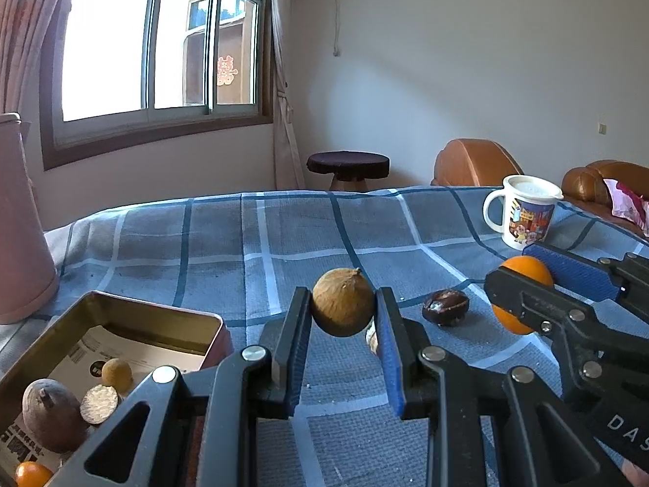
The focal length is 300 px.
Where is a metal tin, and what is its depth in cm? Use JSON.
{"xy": [107, 321], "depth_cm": 20.4}
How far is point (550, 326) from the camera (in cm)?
8.8
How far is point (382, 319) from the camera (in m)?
0.100
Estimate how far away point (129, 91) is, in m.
1.080
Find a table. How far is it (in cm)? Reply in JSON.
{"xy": [288, 232], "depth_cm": 38.2}
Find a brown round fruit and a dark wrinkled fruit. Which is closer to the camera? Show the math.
Brown round fruit: at (343, 308), depth ≈ 10.7 cm
Dark wrinkled fruit: at (445, 307), depth ≈ 24.8 cm
Comparison: 10.7 < 24.8
Closer to the camera: brown round fruit
